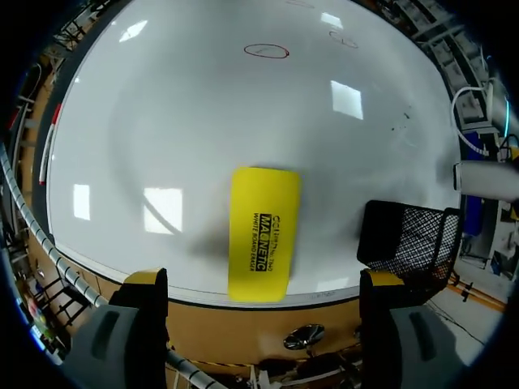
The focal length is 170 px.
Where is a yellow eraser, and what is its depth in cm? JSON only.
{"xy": [263, 194], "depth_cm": 12.1}
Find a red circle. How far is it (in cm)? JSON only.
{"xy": [285, 56], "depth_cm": 13.7}
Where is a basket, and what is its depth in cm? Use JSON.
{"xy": [408, 241], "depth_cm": 14.1}
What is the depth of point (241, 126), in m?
0.138
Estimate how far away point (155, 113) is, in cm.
12.5
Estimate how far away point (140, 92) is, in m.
0.119
